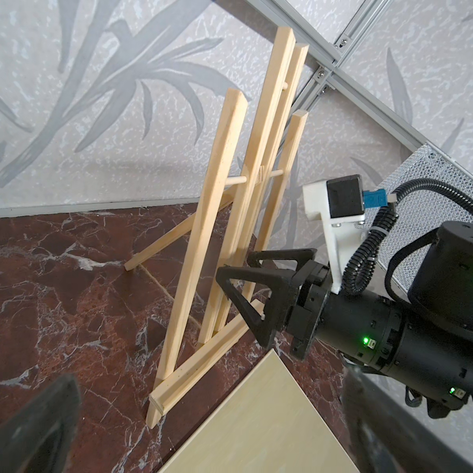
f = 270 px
The bare wooden easel at (x=220, y=336) sits on which side of the fingers, left or right? Right.
Along the approach direction, how far is the bare wooden easel at (x=220, y=336) past the fingertips in meters? ~0.168 m.
